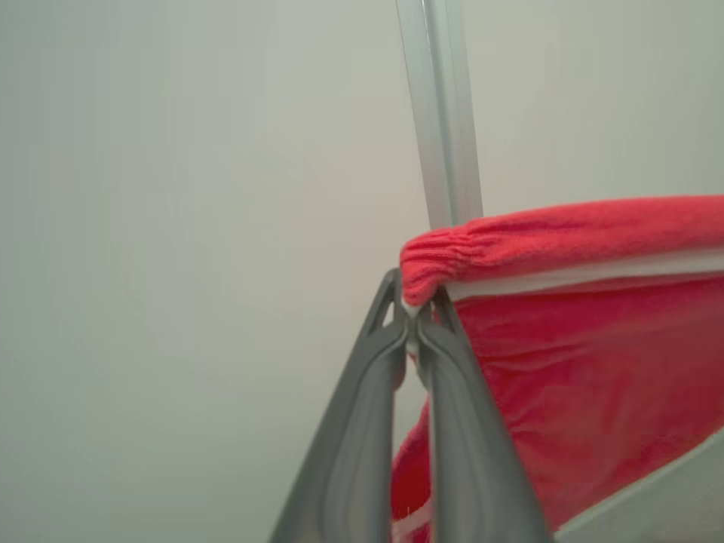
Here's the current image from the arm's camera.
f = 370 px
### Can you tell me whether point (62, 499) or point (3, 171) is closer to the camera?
Between point (3, 171) and point (62, 499), the nearer to the camera turns out to be point (3, 171).

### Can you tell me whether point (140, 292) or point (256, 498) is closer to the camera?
Between point (256, 498) and point (140, 292), the nearer to the camera turns out to be point (140, 292).

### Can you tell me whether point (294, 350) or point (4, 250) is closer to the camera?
Between point (4, 250) and point (294, 350), the nearer to the camera turns out to be point (4, 250).

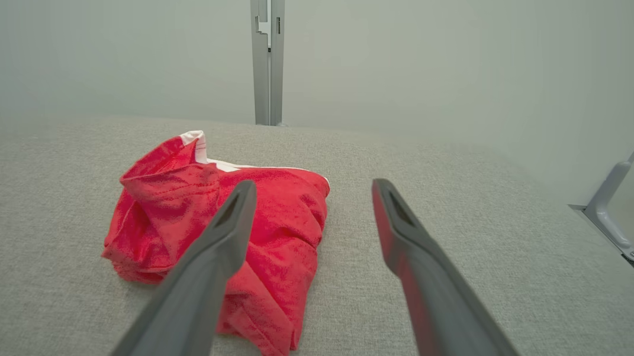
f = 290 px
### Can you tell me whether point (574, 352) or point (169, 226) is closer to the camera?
Between point (169, 226) and point (574, 352), the nearer to the camera turns out to be point (169, 226).

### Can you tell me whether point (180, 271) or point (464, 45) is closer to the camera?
Between point (464, 45) and point (180, 271), the nearer to the camera turns out to be point (180, 271).

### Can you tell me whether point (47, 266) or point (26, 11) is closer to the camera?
Between point (26, 11) and point (47, 266), the nearer to the camera turns out to be point (47, 266).

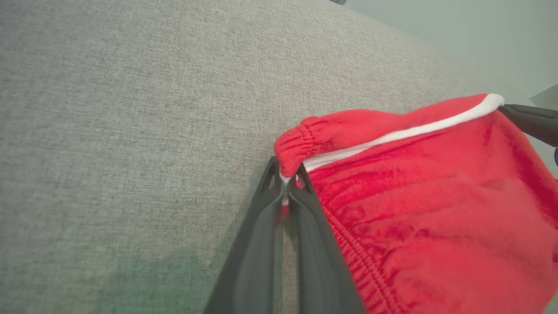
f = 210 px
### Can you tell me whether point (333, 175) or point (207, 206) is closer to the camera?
Between point (207, 206) and point (333, 175), the nearer to the camera turns out to be point (207, 206).

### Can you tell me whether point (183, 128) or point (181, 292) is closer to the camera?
Between point (181, 292) and point (183, 128), the nearer to the camera turns out to be point (181, 292).

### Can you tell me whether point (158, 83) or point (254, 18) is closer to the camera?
Between point (254, 18) and point (158, 83), the nearer to the camera turns out to be point (158, 83).

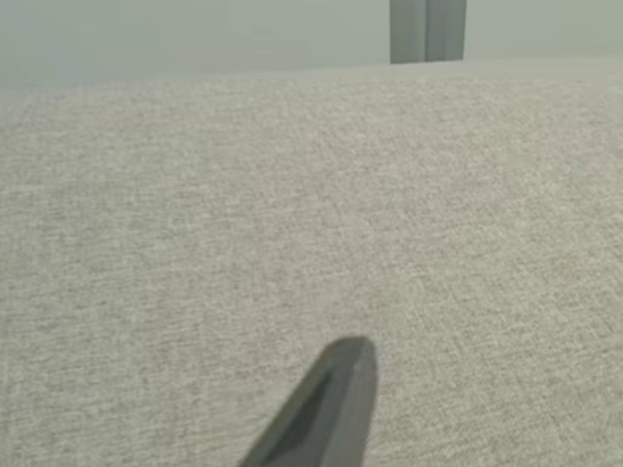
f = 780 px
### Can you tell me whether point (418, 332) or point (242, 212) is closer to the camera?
Between point (242, 212) and point (418, 332), the nearer to the camera turns out to be point (418, 332).

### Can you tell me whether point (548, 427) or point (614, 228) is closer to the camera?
Between point (614, 228) and point (548, 427), the nearer to the camera turns out to be point (548, 427).

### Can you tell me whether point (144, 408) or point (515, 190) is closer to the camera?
Between point (515, 190) and point (144, 408), the nearer to the camera turns out to be point (144, 408).

